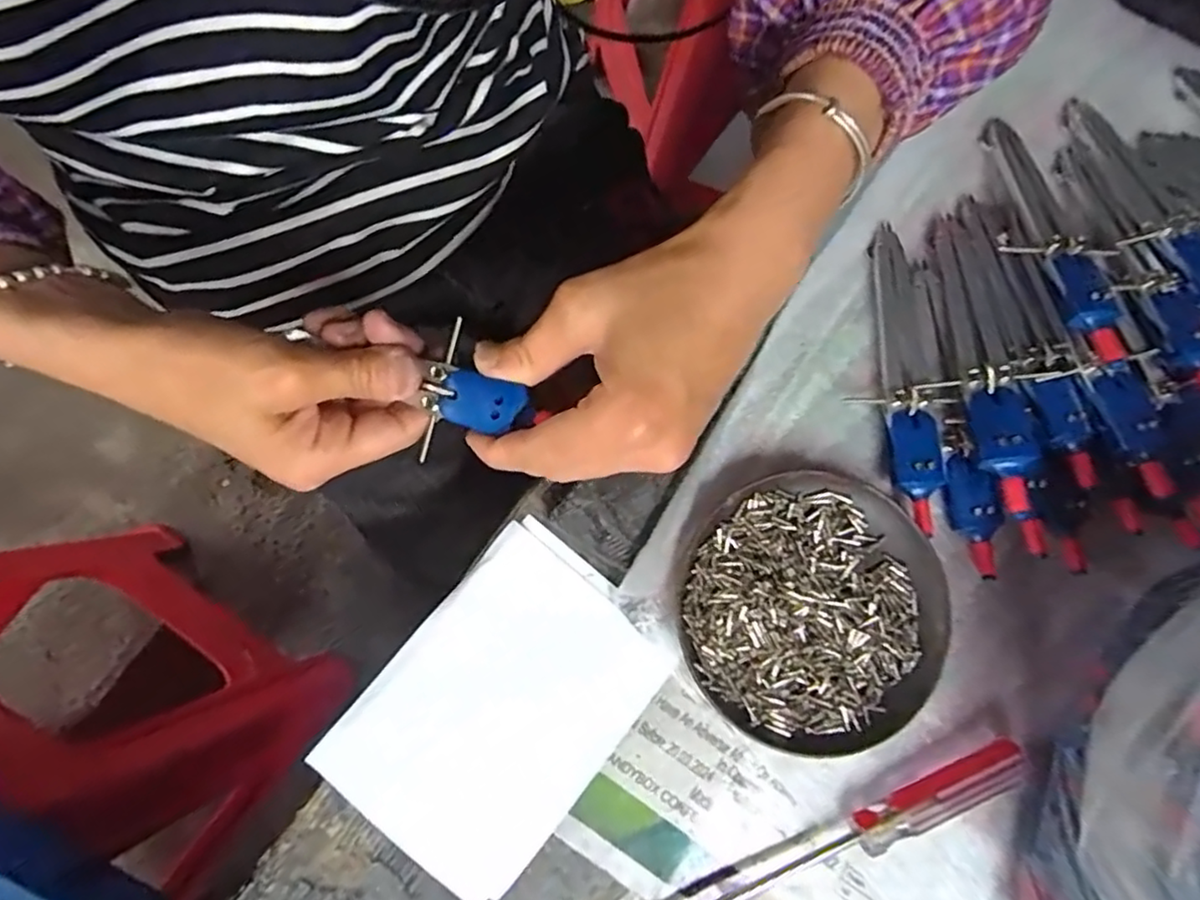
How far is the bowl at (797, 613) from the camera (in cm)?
28.5
